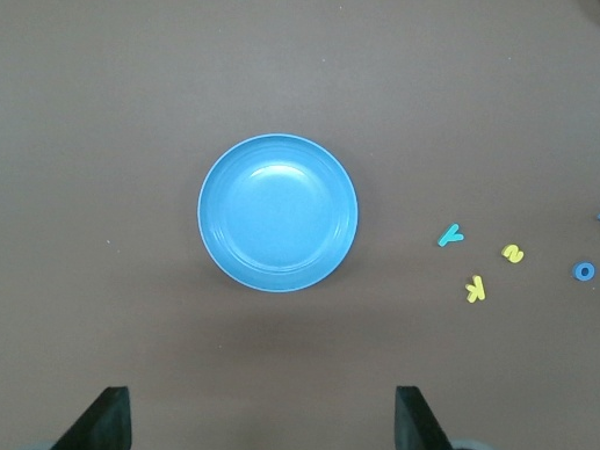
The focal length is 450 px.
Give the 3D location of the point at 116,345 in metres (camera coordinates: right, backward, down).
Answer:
(-0.248, -0.601, 0.163)

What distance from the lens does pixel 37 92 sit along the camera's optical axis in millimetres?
556

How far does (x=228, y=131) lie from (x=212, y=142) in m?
0.023

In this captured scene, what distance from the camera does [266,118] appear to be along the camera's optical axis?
565 mm

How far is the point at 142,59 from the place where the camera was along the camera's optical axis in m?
0.553

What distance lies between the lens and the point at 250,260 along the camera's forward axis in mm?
579

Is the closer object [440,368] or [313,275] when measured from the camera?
[313,275]

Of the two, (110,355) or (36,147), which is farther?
(110,355)

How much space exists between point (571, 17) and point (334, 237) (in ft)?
1.304

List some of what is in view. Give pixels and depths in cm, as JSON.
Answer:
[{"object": "blue plate", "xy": [277, 212], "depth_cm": 57.5}]

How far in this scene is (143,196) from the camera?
57.6 cm

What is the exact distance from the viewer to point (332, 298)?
597 mm

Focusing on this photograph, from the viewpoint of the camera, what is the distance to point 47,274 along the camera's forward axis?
58.7 centimetres

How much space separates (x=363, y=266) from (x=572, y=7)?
0.410 m

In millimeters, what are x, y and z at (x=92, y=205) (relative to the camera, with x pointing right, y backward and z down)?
(-269, -576, -25)

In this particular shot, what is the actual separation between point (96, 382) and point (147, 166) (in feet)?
1.000

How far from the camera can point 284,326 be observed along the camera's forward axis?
1.973ft
